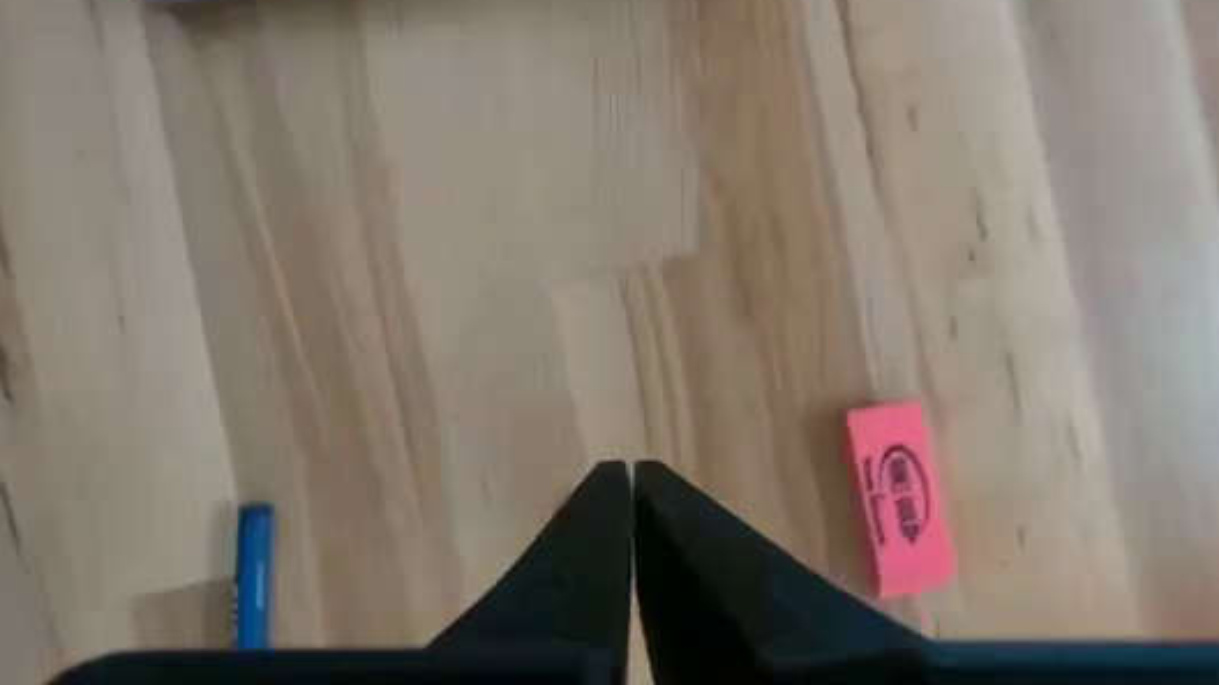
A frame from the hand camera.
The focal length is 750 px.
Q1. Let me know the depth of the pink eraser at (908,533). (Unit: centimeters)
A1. The pink eraser at (908,533) sits about 19.0 centimeters away.

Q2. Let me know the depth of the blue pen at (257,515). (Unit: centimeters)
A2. The blue pen at (257,515) sits about 18.4 centimeters away.

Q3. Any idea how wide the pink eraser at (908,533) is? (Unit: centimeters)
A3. It's about 2.0 centimeters across.

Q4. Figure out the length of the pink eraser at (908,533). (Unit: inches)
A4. 1.9 inches.

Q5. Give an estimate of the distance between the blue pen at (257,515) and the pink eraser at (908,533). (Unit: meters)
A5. About 0.164 meters, straight-line.

